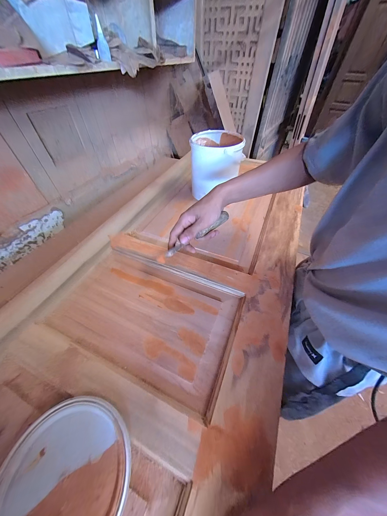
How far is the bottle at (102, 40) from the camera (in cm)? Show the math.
Endpoints: (95, 14), (106, 62)
Actual size: about 15.9 cm
Size in pixels = sqrt((106 - 95)^2 + (62 - 14)^2) = 49 px
Focal length: about 180 px
Distance = focal length * actual size / size in pixels = 180 * 15.9 / 49 = 58.4 cm
